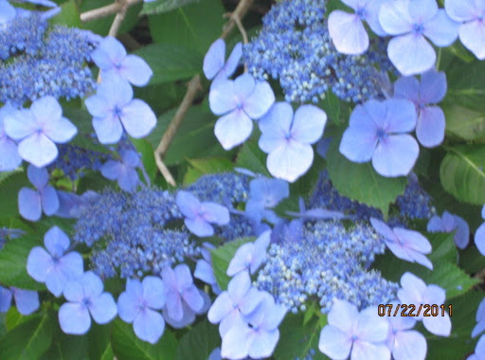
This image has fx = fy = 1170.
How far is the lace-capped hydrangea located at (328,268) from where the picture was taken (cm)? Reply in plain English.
The lace-capped hydrangea located at (328,268) sits about 60.3 centimeters away.
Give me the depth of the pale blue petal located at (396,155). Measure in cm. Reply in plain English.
Looks like 63.1 centimeters.
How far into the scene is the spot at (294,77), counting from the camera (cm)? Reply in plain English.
That's 62.3 centimeters.
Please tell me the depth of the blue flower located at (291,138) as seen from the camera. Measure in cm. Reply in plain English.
The depth is 63.0 centimeters.
